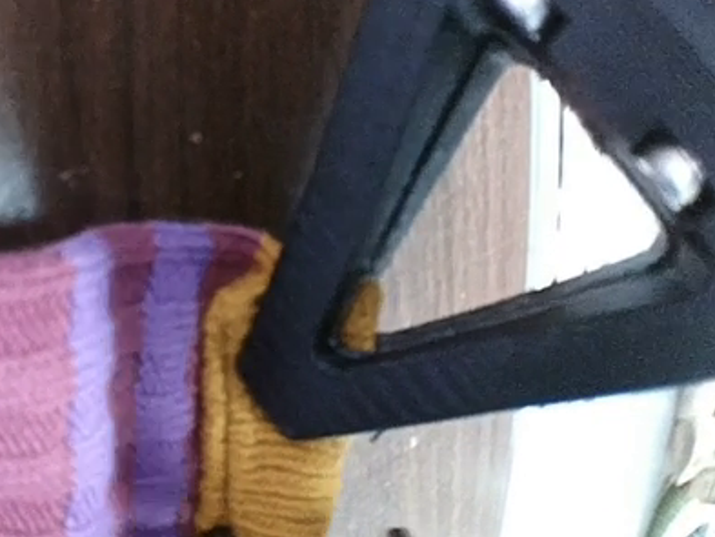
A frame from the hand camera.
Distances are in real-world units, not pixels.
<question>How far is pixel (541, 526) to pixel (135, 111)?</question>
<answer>Straight line: 23.6 centimetres.</answer>
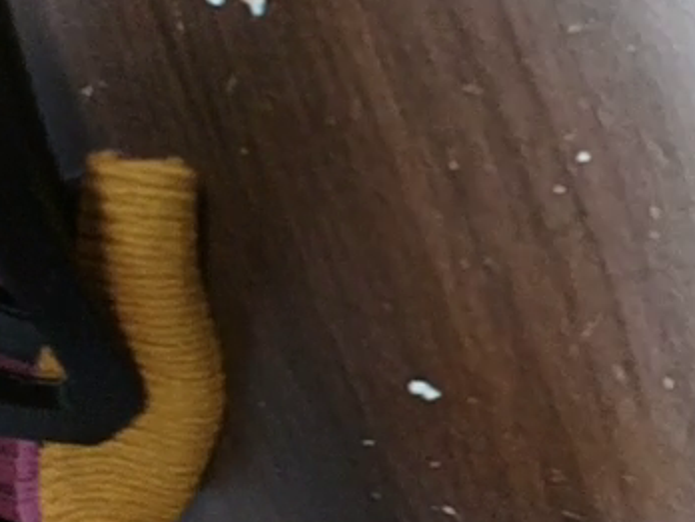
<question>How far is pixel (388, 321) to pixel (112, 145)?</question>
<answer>Straight line: 6.8 centimetres.</answer>
